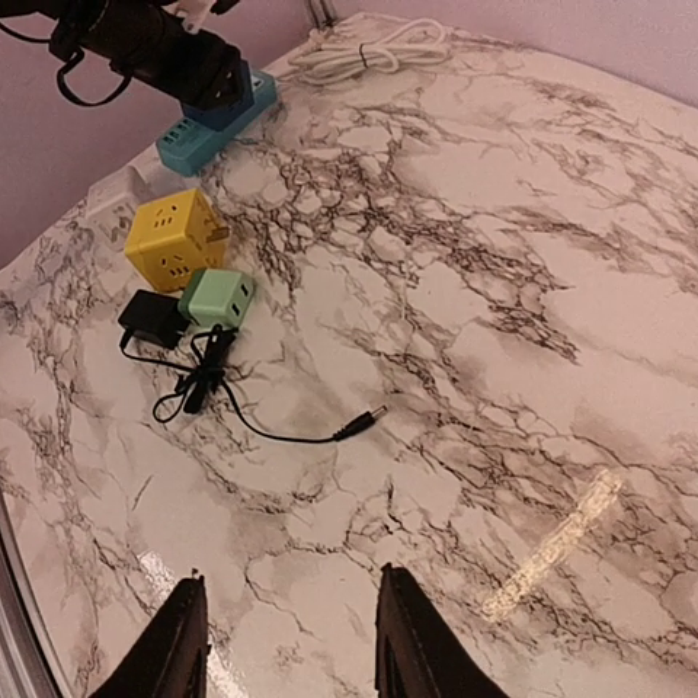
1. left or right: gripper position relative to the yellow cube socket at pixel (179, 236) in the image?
Right
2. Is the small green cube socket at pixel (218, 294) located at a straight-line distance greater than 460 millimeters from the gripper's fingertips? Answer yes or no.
No
